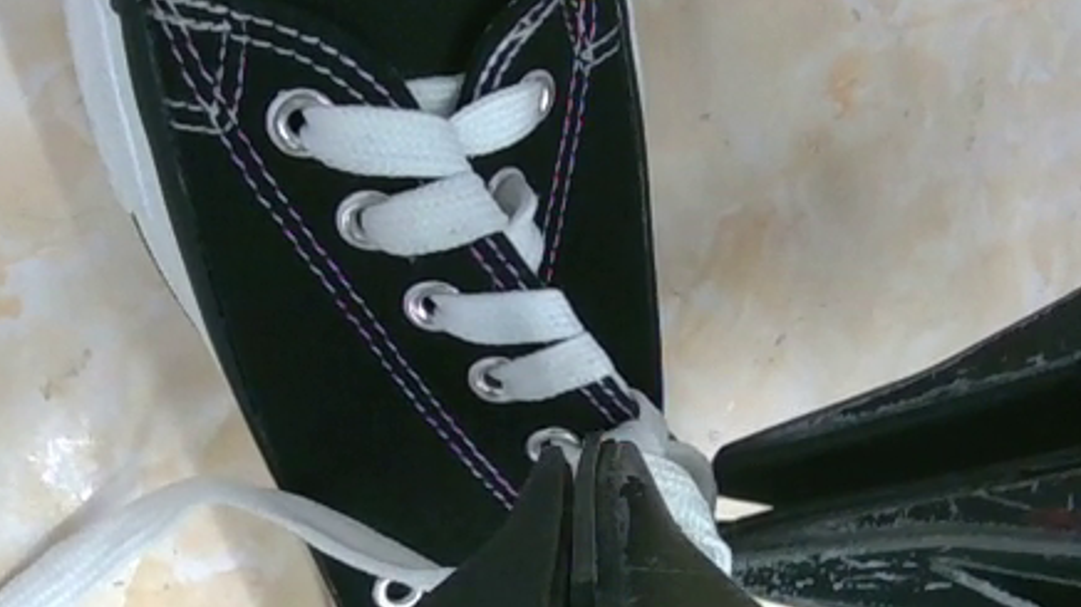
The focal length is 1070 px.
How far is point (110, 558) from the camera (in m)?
0.189
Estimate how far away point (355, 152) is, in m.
0.148
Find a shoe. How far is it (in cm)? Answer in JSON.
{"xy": [353, 21], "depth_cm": 14.8}
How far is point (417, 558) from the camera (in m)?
0.185
